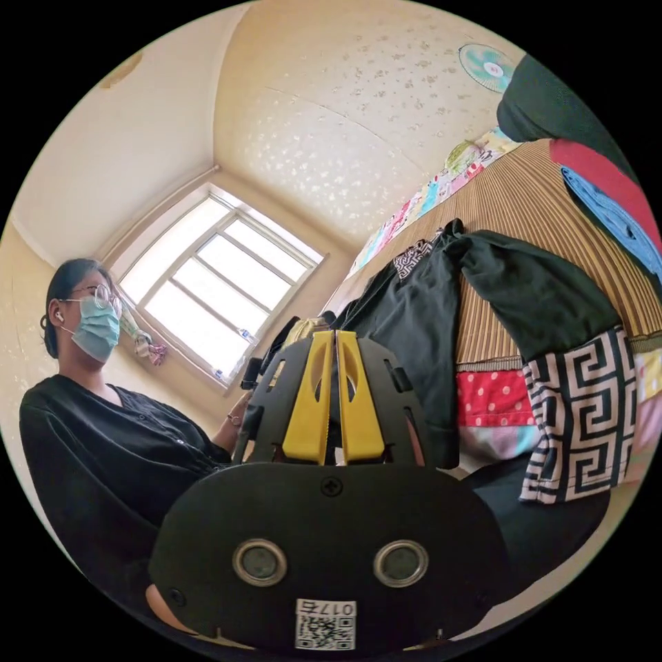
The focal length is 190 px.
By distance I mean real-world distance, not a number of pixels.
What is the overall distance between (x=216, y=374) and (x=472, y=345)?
2.10 meters

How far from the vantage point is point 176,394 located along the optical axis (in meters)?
1.57

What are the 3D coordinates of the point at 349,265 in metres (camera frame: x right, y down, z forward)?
(0.231, -0.924, 2.367)

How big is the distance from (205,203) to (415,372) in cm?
343.9

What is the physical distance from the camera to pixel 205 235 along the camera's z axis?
2.04 m

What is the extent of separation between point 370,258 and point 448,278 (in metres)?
1.11

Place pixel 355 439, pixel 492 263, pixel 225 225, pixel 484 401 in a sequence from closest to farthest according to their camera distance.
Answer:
pixel 355 439 → pixel 484 401 → pixel 492 263 → pixel 225 225

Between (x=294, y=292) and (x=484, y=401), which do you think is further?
(x=294, y=292)

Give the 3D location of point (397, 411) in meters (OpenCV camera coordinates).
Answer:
(0.026, 0.029, 0.071)

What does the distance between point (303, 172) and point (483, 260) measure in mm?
2275

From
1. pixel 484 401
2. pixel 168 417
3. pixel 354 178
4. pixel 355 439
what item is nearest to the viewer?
pixel 355 439

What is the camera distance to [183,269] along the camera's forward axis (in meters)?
1.90

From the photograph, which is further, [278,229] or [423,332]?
[278,229]

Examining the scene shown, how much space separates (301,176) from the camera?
173.4 centimetres

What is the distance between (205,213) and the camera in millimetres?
2114

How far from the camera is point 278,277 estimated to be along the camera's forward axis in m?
2.26

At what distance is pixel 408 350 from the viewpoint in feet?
1.05

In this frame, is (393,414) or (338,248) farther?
(338,248)

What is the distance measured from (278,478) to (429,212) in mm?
1096

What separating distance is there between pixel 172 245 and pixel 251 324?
5.367 ft

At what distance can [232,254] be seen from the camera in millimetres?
2122

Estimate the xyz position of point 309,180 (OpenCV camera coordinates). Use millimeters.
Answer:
(-236, -1747, 1735)

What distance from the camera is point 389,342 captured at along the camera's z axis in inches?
15.20
